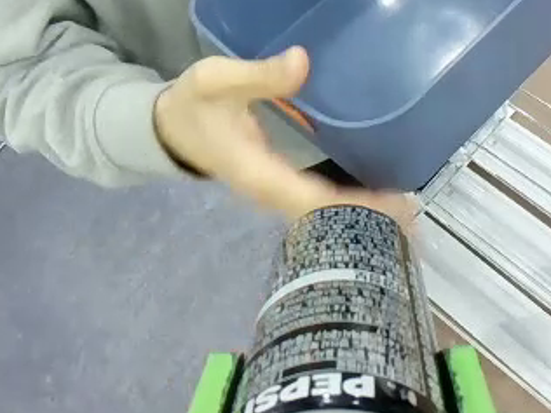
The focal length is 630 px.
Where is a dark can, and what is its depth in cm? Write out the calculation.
Pixel: (339, 365)
Edges: (232, 405), (438, 377)
Apparent span = sqrt((438 - 232)^2 + (405 - 377)^2) = 208 px
Actual span ≈ 4.1 cm
Distance from the camera = focal length * actual span / apparent span = 630 * 4.1 / 208 = 12.4 cm
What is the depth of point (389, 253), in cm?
16.4
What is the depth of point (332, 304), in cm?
13.4
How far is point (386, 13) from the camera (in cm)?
50.4
